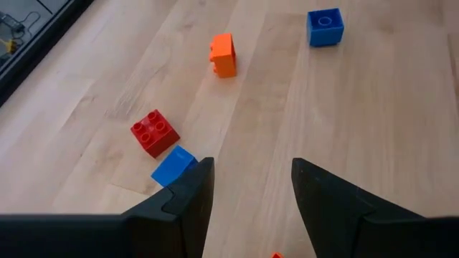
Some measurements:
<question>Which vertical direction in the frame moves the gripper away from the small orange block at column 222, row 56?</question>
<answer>down</answer>
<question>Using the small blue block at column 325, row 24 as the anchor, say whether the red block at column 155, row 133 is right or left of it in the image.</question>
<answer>left</answer>
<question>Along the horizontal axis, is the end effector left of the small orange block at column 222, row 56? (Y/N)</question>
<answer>N</answer>
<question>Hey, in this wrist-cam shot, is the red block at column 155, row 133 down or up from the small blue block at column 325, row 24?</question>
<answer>down</answer>
